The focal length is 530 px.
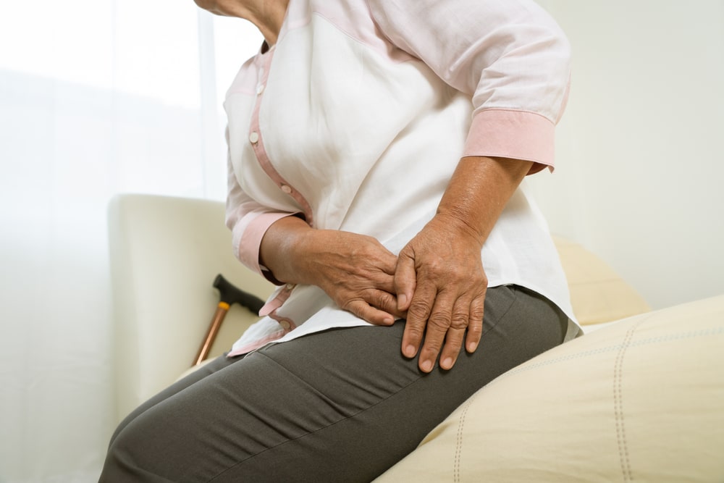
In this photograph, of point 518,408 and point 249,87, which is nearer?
point 518,408

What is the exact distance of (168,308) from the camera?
1.59m

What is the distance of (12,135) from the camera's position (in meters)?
1.63

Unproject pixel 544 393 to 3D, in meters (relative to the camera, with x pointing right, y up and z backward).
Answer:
(0.17, -0.15, -0.51)

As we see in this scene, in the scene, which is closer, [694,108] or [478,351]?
[478,351]

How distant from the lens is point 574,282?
1.84m

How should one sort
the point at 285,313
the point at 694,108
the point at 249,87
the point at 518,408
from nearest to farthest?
the point at 518,408 → the point at 285,313 → the point at 249,87 → the point at 694,108

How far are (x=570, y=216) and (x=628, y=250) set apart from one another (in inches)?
11.7

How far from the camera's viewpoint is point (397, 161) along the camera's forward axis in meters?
0.79

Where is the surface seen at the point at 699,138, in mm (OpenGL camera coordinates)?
(1231, 375, -1947)

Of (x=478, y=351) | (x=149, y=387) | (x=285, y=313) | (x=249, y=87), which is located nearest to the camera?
(x=478, y=351)

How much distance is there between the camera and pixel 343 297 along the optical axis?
70 centimetres

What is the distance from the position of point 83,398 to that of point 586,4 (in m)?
2.47

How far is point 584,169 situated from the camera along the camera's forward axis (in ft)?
7.79

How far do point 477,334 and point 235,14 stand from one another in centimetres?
87

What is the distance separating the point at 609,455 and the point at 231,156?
35.0 inches

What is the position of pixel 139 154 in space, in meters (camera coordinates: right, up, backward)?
(-0.76, 0.30, -1.83)

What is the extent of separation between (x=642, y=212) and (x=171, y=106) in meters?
1.86

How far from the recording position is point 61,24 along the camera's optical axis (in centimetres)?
170

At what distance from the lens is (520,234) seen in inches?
29.5

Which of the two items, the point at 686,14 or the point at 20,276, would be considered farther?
the point at 686,14

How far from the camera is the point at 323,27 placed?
2.84 feet

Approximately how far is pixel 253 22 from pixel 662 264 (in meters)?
1.83
